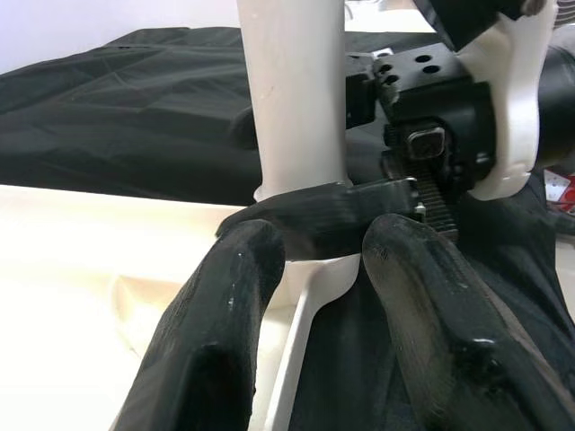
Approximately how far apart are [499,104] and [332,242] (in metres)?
0.07

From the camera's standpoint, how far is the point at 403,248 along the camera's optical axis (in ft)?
0.24

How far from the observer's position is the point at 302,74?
0.382 ft

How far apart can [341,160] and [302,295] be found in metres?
0.06

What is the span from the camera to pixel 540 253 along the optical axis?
0.604 feet

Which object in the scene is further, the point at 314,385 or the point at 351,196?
the point at 314,385

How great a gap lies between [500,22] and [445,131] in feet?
0.11

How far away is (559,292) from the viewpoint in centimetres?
17.2

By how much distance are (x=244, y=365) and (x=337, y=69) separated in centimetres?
10.0

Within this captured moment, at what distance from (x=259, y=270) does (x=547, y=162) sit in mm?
119

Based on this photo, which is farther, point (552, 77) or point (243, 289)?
point (552, 77)

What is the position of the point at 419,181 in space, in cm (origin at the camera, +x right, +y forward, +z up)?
(4.5, 12.7, 1.2)

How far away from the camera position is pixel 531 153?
120 mm

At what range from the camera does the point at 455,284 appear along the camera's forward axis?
0.06 metres

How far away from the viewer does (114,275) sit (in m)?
0.19

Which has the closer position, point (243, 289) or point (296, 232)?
point (243, 289)

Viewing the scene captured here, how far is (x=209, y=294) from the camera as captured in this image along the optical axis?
2.52 inches

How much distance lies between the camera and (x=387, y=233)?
8.1 centimetres

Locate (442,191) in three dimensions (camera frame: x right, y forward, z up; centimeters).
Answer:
(5.5, 13.2, 0.9)

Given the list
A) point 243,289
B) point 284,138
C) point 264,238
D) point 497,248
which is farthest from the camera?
point 497,248

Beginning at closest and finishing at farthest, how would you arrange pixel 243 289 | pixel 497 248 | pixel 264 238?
pixel 243 289
pixel 264 238
pixel 497 248

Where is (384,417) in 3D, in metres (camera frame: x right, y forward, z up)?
(0.036, 0.140, -0.078)

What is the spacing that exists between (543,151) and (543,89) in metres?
0.02
